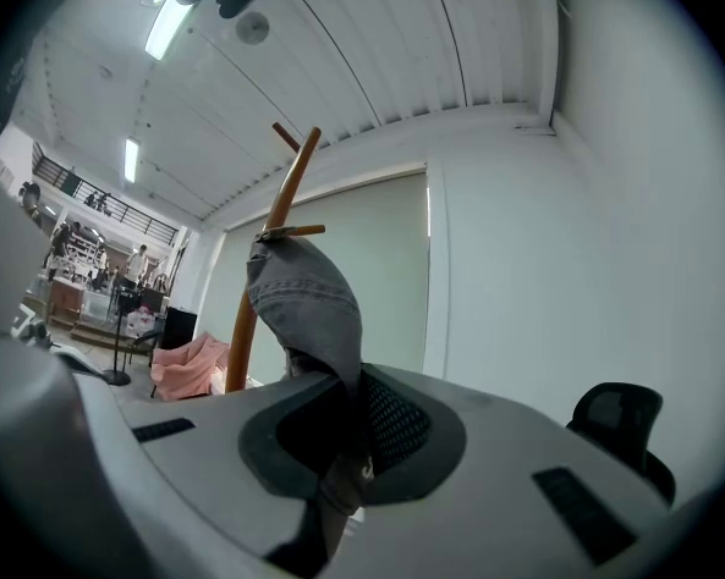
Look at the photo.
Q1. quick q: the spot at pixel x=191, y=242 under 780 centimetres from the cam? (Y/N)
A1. Y.

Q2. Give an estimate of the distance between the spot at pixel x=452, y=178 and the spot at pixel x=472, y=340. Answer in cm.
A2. About 100.3 centimetres.

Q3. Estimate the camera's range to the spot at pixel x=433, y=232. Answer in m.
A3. About 1.015 metres.

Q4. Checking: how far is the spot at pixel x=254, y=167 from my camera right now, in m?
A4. About 1.934 metres.

